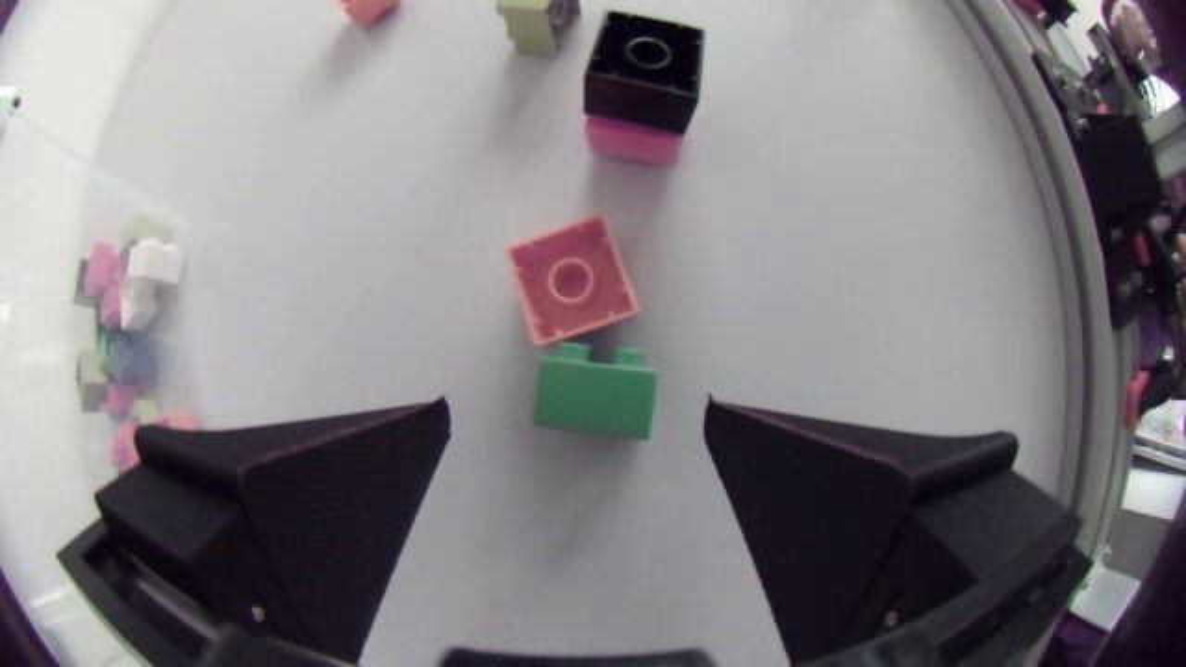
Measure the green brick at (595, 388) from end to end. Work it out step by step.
Physical span: about 3.0 cm
Edges: (537, 381), (655, 396)
Span in the image = sqrt((655 - 537)^2 + (396 - 381)^2) = 119 px
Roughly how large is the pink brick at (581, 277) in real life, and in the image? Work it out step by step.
Physical span: about 3.2 cm
Edges: (519, 298), (621, 264)
Span in the image = sqrt((621 - 519)^2 + (298 - 264)^2) = 108 px
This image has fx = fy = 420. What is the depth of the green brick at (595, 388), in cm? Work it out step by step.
Depth = focal length * physical span / span in the image = 420 * 3.0 / 119 = 10.6 cm
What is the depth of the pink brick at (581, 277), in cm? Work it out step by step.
Depth = focal length * physical span / span in the image = 420 * 3.2 / 108 = 12.4 cm
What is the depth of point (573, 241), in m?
0.125
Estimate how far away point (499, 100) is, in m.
0.157
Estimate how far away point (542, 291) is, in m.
0.125
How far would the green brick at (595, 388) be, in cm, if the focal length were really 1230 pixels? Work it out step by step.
Depth = focal length * physical span / span in the image = 1230 * 3.0 / 119 = 31.0 cm
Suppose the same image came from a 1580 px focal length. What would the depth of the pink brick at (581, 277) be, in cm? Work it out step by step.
Depth = focal length * physical span / span in the image = 1580 * 3.2 / 108 = 46.8 cm
